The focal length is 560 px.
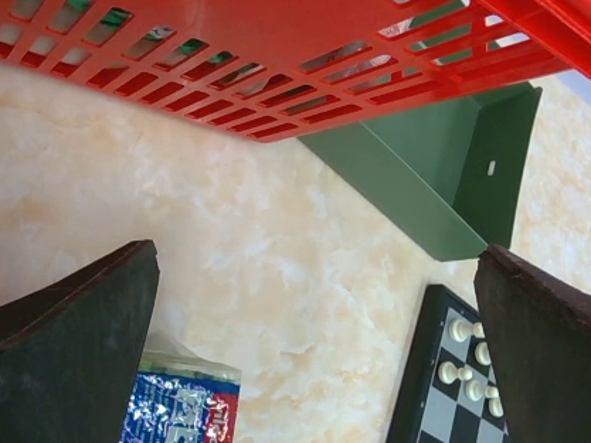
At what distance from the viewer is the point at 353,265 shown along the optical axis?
1.344 feet

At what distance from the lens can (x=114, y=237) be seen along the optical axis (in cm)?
30.7

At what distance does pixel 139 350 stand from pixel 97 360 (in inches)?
1.06

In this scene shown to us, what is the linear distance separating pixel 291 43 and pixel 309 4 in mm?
32

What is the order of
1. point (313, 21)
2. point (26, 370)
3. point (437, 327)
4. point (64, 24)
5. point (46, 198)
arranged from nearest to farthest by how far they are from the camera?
1. point (26, 370)
2. point (313, 21)
3. point (64, 24)
4. point (46, 198)
5. point (437, 327)

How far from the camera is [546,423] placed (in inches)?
4.10

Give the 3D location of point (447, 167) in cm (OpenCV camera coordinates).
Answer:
(13.7, -4.9, 49.5)

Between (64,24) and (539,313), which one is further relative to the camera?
(64,24)

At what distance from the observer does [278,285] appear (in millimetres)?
367

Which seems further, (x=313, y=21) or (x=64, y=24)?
(x=64, y=24)

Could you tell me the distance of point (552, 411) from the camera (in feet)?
0.332

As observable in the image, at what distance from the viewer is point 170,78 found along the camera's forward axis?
0.884ft

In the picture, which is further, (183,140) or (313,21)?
(183,140)

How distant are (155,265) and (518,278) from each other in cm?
9.3

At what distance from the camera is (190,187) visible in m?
0.339

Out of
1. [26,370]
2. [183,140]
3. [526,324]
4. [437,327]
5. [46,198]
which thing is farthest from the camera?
[437,327]

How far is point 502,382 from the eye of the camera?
12.8 centimetres

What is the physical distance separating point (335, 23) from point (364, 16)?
1.3 cm

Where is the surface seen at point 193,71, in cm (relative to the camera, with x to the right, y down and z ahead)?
(-4.9, -7.3, 26.6)

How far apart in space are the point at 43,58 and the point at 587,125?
659 millimetres

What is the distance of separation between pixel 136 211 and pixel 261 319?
0.104 meters

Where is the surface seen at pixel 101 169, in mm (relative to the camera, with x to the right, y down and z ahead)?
(-107, -29, 307)

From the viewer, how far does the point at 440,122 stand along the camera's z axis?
1.642ft
